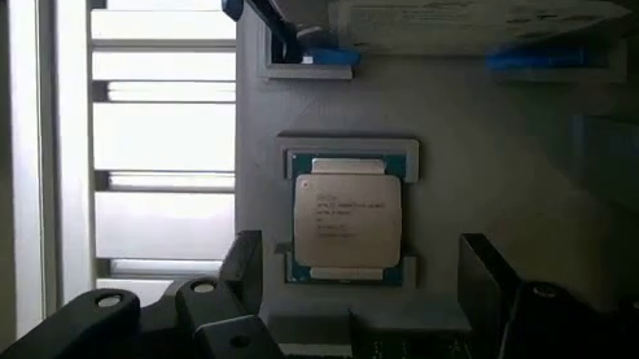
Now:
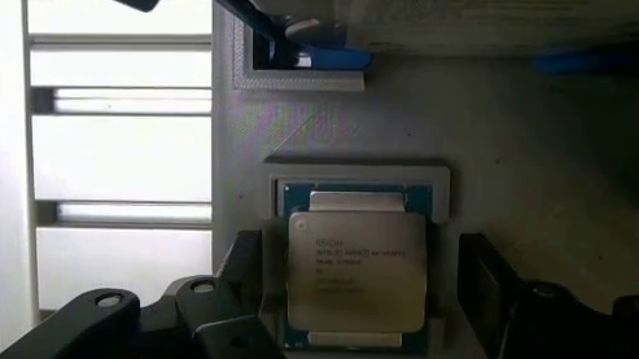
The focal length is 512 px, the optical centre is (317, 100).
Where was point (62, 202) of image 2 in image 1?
[114, 172]
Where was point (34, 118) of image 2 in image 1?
[94, 105]
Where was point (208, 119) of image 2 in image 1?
[232, 105]
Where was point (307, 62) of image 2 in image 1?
[310, 60]
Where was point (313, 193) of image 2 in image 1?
[314, 160]
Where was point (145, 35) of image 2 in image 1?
[182, 40]
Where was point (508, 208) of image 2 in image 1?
[466, 173]
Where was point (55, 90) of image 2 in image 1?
[110, 83]
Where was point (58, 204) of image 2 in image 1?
[111, 174]
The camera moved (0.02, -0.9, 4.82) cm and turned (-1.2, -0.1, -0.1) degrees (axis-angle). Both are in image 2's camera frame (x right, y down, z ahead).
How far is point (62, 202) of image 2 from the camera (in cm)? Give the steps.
Match in image 1: (114, 172)
Lens distortion: small
With the camera's turn undone = (114, 172) rotated by (1.2, 0.1, 0.1) degrees = (115, 161)
Shift in x = 115 - 62 = 53 px
Pixels from centre = 115 - 317 = -202 px
Depth = (focal length * move right - pixels from centre * move ahead) / shift = (512 * 0.02 - (-202) * 4.82) / 53 = (10.24 - (-973.64)) / 53 = 983.88 / 53 = 18.6 cm
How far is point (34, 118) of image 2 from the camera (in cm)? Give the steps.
Match in image 1: (94, 105)
Lens distortion: small
With the camera's turn undone = (94, 105) rotated by (1.2, 0.1, 0.1) degrees = (95, 94)
Shift in x = 95 - 34 = 61 px
Pixels from centre = 95 - 317 = -222 px
Depth = (focal length * move right - pixels from centre * move ahead) / shift = (512 * 0.02 - (-222) * 4.82) / 61 = (10.24 - (-1070.04)) / 61 = 1080.28 / 61 = 17.7 cm
